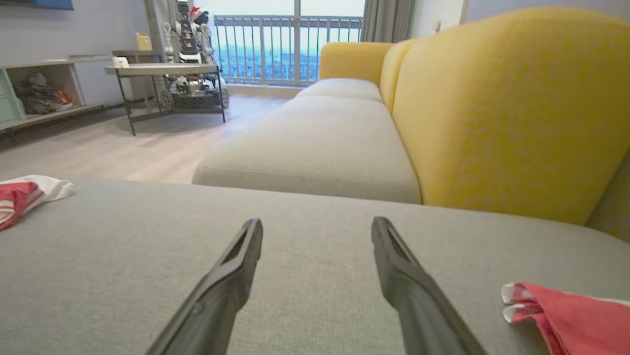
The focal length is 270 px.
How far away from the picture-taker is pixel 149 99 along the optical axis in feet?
10.094

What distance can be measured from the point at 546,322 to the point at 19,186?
620 millimetres

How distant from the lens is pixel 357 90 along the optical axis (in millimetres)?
1951

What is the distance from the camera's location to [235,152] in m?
0.712

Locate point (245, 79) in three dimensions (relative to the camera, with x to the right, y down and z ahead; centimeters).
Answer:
(-103.4, -144.6, 420.2)

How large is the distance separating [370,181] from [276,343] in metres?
0.466

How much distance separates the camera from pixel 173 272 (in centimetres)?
26.9

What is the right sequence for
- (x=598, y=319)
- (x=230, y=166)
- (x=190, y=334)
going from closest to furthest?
(x=190, y=334) → (x=598, y=319) → (x=230, y=166)

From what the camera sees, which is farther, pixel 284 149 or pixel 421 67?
pixel 421 67

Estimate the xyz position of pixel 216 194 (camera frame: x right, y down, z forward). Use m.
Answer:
(-0.160, 0.028, 0.444)

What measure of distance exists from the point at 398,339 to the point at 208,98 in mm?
3064

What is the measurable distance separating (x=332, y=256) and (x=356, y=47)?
2.762 meters

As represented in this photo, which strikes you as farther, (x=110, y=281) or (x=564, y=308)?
(x=110, y=281)

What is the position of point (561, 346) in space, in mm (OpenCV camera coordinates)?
(166, 113, 168)

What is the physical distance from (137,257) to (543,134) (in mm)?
641

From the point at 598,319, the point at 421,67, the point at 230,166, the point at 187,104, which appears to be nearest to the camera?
the point at 598,319

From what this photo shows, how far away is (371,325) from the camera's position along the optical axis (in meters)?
0.221

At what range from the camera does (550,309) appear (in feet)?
0.606

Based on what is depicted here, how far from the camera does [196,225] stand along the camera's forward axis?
35.0 centimetres

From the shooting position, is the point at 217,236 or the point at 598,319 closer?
the point at 598,319

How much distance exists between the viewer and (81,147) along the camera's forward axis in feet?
5.968

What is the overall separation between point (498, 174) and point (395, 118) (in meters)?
0.803

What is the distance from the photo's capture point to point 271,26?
3.866m
